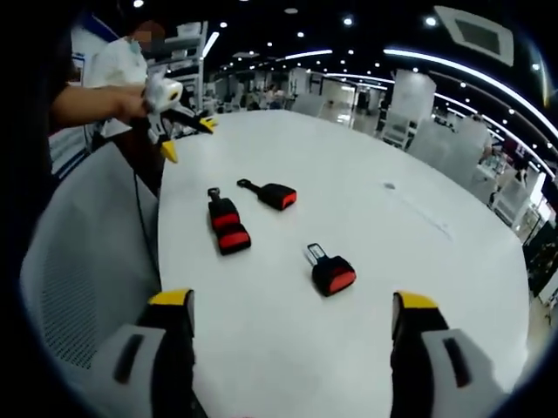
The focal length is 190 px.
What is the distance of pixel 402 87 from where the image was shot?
11.143ft

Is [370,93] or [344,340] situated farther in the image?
[370,93]

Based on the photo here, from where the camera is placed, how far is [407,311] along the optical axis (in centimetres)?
7.1

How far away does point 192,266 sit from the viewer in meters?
0.244

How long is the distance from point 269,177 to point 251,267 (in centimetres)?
28.3

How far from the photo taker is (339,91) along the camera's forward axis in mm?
4701

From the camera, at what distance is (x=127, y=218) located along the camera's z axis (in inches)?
9.42

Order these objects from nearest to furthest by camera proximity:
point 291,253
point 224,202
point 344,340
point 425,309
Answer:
1. point 425,309
2. point 344,340
3. point 291,253
4. point 224,202

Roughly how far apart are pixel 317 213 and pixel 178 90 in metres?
0.403

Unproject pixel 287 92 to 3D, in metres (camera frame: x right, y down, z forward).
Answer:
(0.072, -3.963, 5.126)

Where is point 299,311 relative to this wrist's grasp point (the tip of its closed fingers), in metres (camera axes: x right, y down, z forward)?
(0.014, 0.062, 0.082)

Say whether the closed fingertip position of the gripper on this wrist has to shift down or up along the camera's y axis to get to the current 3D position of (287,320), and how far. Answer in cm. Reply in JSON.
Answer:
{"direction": "down", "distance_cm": 7.0}

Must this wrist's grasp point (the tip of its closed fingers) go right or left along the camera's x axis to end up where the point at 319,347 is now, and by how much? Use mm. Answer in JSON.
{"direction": "right", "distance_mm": 36}

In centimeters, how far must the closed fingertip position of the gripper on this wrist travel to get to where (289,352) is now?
10.3

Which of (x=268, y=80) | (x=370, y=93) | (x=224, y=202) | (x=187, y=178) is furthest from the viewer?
(x=268, y=80)

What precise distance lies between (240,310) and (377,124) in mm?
5605

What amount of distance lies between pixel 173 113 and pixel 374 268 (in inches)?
20.04

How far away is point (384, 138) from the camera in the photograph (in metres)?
2.876

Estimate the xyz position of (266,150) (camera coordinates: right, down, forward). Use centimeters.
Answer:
(-6.9, -23.1, 64.9)

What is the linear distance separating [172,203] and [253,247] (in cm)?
23.4

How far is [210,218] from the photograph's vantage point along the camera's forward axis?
1.003 ft

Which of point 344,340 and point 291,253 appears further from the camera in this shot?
point 291,253

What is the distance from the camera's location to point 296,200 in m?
0.399

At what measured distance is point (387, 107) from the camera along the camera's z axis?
13.620ft

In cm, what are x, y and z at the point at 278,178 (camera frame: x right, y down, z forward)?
(-1.7, -9.2, 47.9)

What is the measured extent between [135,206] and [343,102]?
6.067m

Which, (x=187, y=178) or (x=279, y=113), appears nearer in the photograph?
(x=187, y=178)
